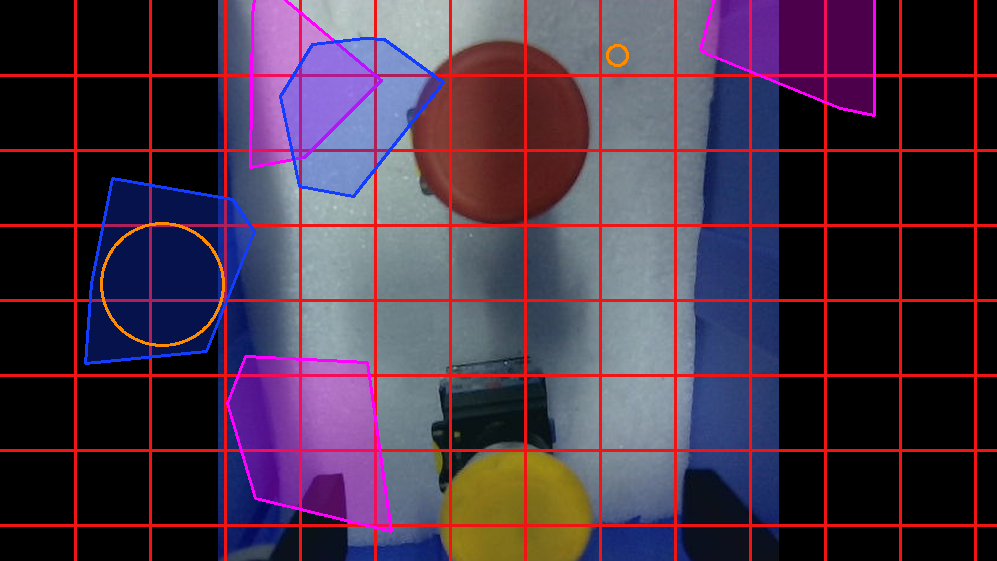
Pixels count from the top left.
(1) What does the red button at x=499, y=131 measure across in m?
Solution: 0.037 metres
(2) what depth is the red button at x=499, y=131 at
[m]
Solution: 0.115 metres
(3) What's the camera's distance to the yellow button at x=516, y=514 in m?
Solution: 0.137 metres
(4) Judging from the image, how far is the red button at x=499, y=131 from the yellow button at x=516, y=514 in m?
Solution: 0.091 metres
